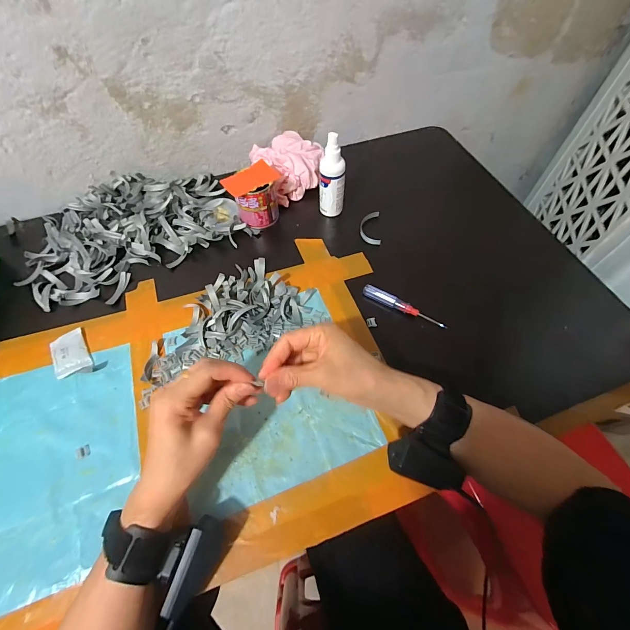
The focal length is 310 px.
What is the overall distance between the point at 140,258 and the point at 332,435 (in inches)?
15.34

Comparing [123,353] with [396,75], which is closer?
[123,353]

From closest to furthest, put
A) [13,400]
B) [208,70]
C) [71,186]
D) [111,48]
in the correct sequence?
[13,400], [111,48], [208,70], [71,186]

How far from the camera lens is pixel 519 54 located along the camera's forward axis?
62.0cm

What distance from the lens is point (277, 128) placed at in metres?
0.575

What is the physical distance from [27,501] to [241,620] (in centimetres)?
65.5

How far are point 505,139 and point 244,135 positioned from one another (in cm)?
66.1

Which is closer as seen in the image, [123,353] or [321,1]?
[123,353]

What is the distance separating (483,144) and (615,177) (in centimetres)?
30.3

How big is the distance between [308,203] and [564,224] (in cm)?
58.7

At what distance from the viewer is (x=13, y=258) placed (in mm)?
520

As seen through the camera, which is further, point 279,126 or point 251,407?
point 279,126

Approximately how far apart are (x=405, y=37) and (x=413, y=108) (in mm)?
127

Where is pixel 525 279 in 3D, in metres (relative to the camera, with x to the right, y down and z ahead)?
(0.362, -0.060, 0.541)

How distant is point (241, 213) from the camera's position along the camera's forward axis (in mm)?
519

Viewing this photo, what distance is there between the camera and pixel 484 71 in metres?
0.631

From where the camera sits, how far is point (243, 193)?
1.548 feet

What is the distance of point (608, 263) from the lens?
563mm

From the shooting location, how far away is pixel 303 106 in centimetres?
56.1

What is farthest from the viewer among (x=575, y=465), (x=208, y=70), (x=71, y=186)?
(x=71, y=186)

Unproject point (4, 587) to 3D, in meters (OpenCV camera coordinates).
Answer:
(-0.283, 0.249, 0.285)

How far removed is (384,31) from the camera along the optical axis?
0.511 metres

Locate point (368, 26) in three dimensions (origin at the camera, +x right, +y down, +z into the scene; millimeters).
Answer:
(84, -451, 497)
